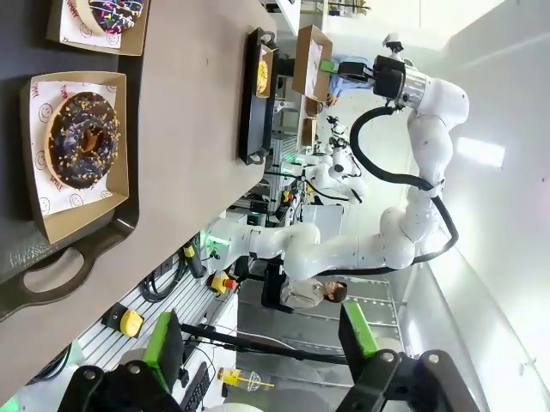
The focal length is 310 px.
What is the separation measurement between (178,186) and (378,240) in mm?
609

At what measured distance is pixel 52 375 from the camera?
0.355 meters

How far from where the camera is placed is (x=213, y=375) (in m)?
1.138

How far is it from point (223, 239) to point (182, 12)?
0.775 meters

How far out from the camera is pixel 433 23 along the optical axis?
338.8cm

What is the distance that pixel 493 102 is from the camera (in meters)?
2.327

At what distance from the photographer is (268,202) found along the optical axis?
268.2 cm

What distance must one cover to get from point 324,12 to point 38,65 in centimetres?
448.5

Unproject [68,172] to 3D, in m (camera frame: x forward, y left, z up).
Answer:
(0.239, 0.181, 0.036)

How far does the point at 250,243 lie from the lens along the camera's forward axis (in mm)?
1085

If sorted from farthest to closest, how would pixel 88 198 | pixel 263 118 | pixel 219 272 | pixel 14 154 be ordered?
pixel 219 272
pixel 263 118
pixel 88 198
pixel 14 154

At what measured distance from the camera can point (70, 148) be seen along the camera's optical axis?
232mm

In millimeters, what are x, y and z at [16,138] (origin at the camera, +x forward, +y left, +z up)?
(202, 221, 64)

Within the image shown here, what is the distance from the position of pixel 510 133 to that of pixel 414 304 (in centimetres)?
264.3

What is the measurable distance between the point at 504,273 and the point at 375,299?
2583mm

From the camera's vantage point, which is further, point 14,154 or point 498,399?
point 498,399

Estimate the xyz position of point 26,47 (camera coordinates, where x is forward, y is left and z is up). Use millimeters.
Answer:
(182, 212, 144)

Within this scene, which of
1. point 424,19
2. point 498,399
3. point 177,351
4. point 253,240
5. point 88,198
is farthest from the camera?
point 424,19

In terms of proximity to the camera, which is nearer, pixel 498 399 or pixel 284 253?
pixel 284 253

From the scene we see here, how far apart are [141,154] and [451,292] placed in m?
3.380

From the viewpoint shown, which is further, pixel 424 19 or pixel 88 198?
pixel 424 19

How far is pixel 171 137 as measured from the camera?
19.24 inches

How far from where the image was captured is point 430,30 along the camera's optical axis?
3.454m
